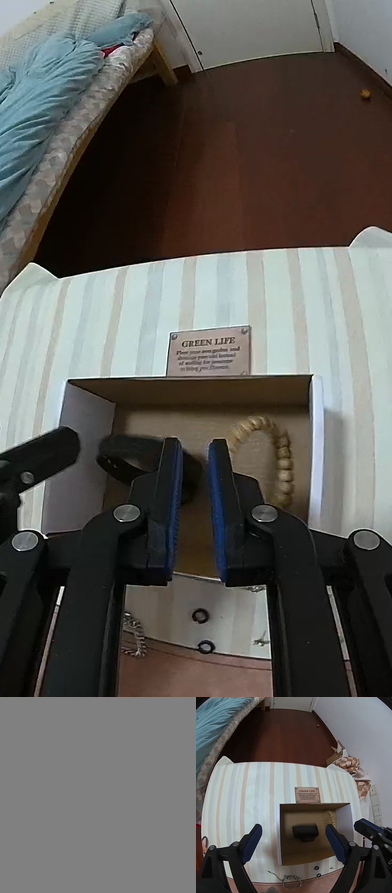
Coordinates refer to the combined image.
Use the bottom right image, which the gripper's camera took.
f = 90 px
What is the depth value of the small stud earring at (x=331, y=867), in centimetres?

Somewhere near 20.2 cm.

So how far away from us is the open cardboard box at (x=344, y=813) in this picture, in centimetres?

22.1 cm.

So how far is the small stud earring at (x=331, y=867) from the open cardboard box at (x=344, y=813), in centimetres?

Around 17.5 cm.

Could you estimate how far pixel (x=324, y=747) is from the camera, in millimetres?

It's roughly 1021 mm from the lens.

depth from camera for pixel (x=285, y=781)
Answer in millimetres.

That's 266 mm.

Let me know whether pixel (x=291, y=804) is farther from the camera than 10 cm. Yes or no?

yes

